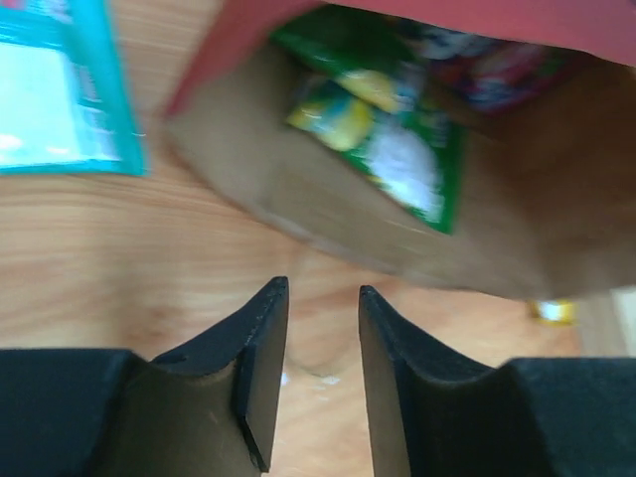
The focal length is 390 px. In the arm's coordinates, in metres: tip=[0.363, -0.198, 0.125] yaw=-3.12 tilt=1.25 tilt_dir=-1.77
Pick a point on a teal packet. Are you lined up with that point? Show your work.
Teal packet: pixel (67, 121)
Where the gripper would land if it went straight down: (225, 317)
Error right in the picture ≈ -0.102 m
Error up in the picture ≈ 0.088 m
Picture right, in the arm's axes = (cos(yaw), sin(yaw)) = (cos(-3.12), sin(-3.12)) = (-1.000, -0.022)
Picture up, in the arm's axes = (-sin(yaw), cos(yaw)) = (0.022, -1.000)
Move = error right * picture right + error up * picture up = -0.102 * (-1.000, -0.022) + 0.088 * (0.022, -1.000) = (0.104, -0.086) m
New position = tip + move = (0.363, -0.198) + (0.104, -0.086) = (0.467, -0.284) m
Distance to move = sqrt(0.104^2 + (-0.086)^2) = 0.135 m
Lined up (within 0.02 m)? 0.135 >= 0.02, so no
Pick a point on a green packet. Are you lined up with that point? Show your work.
Green packet: pixel (409, 156)
Where the gripper would land if it went straight down: (225, 317)
Error right in the picture ≈ 0.134 m
Error up in the picture ≈ 0.141 m
Picture right, in the arm's axes = (cos(yaw), sin(yaw)) = (cos(-3.12), sin(-3.12)) = (-1.000, -0.022)
Picture up, in the arm's axes = (-sin(yaw), cos(yaw)) = (0.022, -1.000)
Move = error right * picture right + error up * picture up = 0.134 * (-1.000, -0.022) + 0.141 * (0.022, -1.000) = (-0.131, -0.144) m
New position = tip + move = (0.363, -0.198) + (-0.131, -0.144) = (0.232, -0.342) m
Distance to move = sqrt((-0.131)^2 + (-0.144)^2) = 0.195 m
Lined up (within 0.02 m)? 0.195 >= 0.02, so no
